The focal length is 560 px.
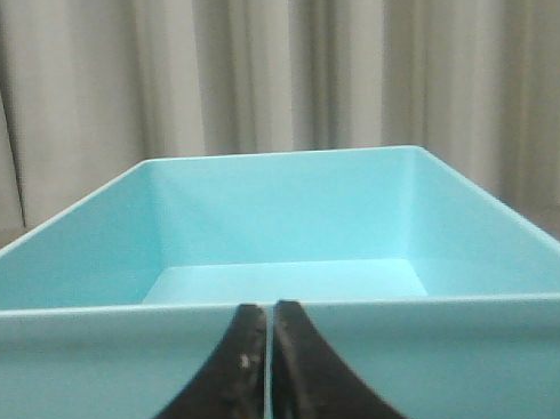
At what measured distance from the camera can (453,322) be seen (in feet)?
0.615

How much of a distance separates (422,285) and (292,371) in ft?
1.239

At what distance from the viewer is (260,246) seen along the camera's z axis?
19.80 inches

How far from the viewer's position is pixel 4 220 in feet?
2.283

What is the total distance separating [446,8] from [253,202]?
1.125 feet

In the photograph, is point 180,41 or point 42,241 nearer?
point 42,241

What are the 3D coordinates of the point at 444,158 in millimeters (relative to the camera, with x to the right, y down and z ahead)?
(199, -63, 693)

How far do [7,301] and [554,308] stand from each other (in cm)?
22.2

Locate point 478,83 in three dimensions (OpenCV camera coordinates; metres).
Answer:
(0.225, -0.143, 0.650)

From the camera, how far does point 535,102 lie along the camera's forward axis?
68.3cm

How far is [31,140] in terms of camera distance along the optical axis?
676mm

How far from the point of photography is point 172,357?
0.646 ft

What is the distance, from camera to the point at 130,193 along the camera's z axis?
1.439 feet

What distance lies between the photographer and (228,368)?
0.272 ft

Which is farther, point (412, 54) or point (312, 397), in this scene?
point (412, 54)

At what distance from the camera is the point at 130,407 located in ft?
0.669

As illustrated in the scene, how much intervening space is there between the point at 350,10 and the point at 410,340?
0.527 m

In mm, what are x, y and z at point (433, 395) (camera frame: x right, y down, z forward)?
(53, 64, 197)

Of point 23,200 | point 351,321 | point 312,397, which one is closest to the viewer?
point 312,397

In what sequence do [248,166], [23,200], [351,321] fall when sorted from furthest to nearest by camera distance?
[23,200] > [248,166] > [351,321]

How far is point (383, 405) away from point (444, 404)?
138 millimetres

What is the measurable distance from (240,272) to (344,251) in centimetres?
9.4

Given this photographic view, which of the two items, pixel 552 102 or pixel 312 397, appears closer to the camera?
pixel 312 397
